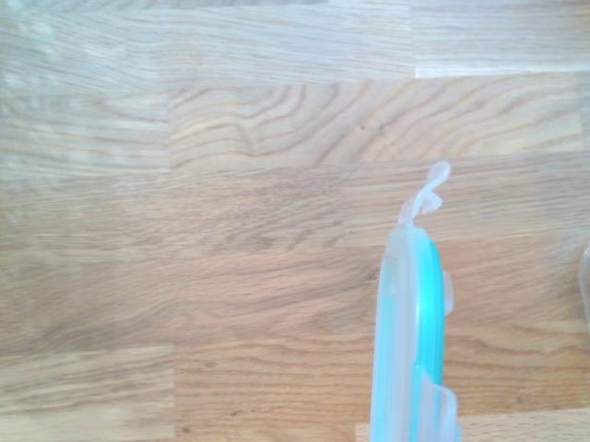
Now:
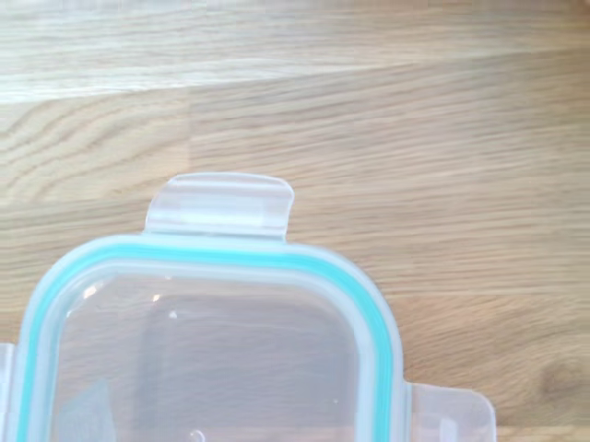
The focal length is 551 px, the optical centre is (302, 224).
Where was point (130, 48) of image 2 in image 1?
[524, 39]
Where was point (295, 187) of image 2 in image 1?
out of view
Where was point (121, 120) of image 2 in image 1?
[523, 94]
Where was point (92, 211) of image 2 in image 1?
[507, 163]
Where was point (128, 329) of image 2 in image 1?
[560, 249]
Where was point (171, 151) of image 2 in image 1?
[565, 119]
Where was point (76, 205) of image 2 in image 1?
[493, 159]
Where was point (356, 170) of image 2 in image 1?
out of view
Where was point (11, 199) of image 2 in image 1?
[438, 153]
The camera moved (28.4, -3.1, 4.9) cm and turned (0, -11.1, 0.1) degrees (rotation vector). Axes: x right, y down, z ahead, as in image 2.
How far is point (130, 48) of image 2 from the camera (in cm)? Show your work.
Same point in image 1: (524, 39)
Lens distortion: small
Without the rotation = (524, 39) rotated by (0, 11.1, -0.1) degrees = (660, 19)
Disparity in x = 660 - 130 = 530 px
Pixels from centre = 660 - 302 = 358 px
Depth = (focal length · move right - pixels from centre · move ahead) / disparity = (551 · 28.4 - 358 · 4.9) / 530 = (15648.4 - 1754.2) / 530 = 13894.2 / 530 = 26.2 cm
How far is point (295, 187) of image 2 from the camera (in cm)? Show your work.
Same point in image 1: out of view, so can't triangulate
Depth by eye ≈ 24.5 cm
